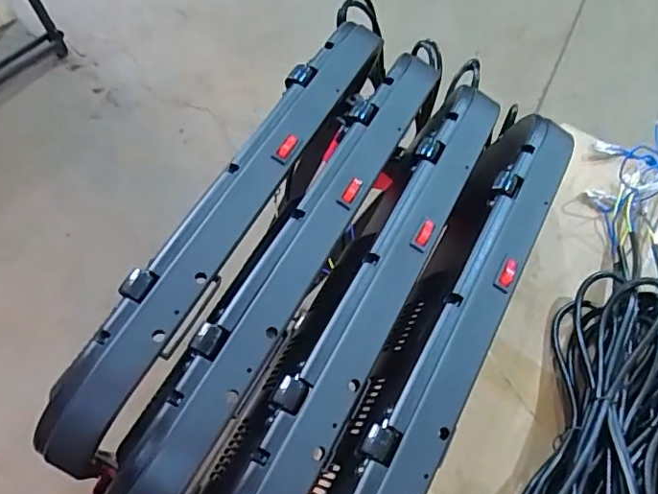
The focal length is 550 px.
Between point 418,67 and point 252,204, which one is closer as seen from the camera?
point 252,204

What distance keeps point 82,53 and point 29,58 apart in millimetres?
172

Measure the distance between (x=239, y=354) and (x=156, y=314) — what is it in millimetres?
67

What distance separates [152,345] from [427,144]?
27.6cm

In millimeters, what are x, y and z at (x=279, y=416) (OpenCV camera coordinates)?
(-32, 111, 356)

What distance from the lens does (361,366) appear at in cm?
37.8

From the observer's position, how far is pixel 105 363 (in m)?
0.38

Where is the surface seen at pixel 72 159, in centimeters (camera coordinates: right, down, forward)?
(-83.4, -28.3, 182.2)

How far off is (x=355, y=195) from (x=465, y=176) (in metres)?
0.10

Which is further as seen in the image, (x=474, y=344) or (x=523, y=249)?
(x=523, y=249)

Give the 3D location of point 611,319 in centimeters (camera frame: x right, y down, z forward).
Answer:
(25.0, 6.5, 47.8)

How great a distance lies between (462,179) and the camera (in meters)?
0.46

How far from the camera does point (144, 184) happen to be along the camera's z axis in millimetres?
1741

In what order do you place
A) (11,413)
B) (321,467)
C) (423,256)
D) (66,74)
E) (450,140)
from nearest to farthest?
1. (321,467)
2. (423,256)
3. (450,140)
4. (11,413)
5. (66,74)

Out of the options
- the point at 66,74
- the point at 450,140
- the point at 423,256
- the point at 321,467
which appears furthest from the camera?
the point at 66,74

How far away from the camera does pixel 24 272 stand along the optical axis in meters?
1.61

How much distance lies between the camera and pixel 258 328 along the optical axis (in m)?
0.39

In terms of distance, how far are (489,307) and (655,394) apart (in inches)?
7.72

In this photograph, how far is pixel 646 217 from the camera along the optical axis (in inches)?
22.27

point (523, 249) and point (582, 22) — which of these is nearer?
point (523, 249)

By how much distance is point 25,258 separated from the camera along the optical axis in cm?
161.3

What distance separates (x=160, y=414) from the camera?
361 millimetres

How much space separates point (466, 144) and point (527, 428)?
0.829 feet
